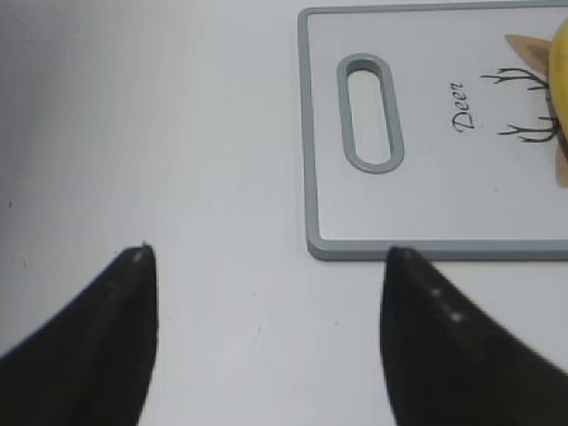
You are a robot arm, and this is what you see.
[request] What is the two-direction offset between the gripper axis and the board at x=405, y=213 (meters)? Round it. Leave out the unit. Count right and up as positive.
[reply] [0.09, -0.12]
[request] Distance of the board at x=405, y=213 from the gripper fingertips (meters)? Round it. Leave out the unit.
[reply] 0.29
